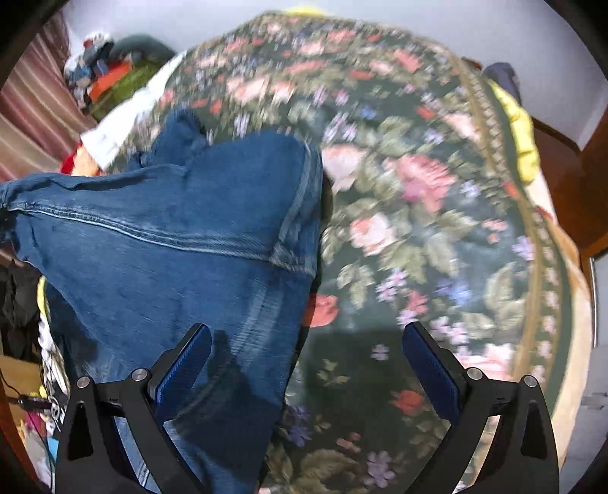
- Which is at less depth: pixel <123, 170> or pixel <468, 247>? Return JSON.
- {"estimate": "pixel <468, 247>"}
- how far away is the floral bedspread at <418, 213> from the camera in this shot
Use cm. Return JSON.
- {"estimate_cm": 16.2}
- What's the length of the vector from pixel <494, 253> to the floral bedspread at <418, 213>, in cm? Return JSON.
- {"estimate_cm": 6.8}
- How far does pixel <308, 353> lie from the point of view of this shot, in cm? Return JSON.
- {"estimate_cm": 14.1}
